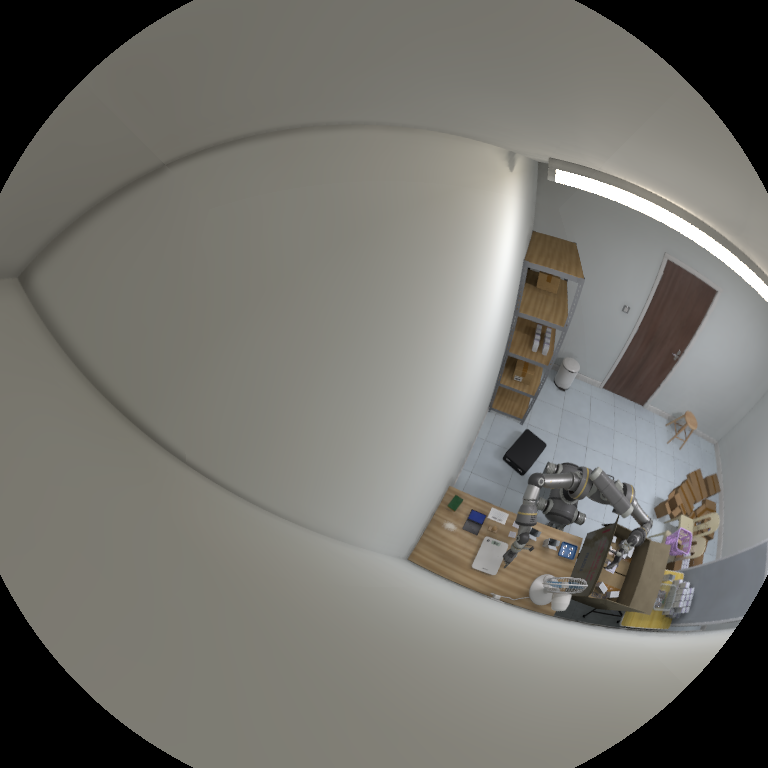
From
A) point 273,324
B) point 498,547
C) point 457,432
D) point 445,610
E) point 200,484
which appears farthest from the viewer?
point 498,547

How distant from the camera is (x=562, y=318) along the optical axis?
1.638m

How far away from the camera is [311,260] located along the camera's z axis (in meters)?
0.115

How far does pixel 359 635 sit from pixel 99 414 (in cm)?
9.5

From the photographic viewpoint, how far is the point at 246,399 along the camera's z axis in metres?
0.111

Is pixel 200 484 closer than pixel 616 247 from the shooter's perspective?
Yes

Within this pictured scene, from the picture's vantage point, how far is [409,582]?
0.240 meters

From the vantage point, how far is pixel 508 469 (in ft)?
7.587

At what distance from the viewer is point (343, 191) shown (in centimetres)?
11.1

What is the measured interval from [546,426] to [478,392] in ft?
6.912

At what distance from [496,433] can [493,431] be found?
0.134ft

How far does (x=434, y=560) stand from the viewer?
1.286m

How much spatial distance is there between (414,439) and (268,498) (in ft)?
0.915

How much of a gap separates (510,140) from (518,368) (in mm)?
2387

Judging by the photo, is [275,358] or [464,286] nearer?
[275,358]

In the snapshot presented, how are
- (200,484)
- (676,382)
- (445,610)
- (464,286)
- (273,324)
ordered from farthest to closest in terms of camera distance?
(676,382) → (464,286) → (445,610) → (273,324) → (200,484)

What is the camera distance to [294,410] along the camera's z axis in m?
0.144

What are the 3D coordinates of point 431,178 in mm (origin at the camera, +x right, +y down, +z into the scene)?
(42, -182, 176)

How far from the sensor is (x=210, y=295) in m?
0.079

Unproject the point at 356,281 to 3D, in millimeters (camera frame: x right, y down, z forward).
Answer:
(-17, -64, 151)

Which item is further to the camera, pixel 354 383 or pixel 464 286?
pixel 464 286

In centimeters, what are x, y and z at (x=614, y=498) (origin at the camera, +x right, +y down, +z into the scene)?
(120.5, 59.9, 87.1)

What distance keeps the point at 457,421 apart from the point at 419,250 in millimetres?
642
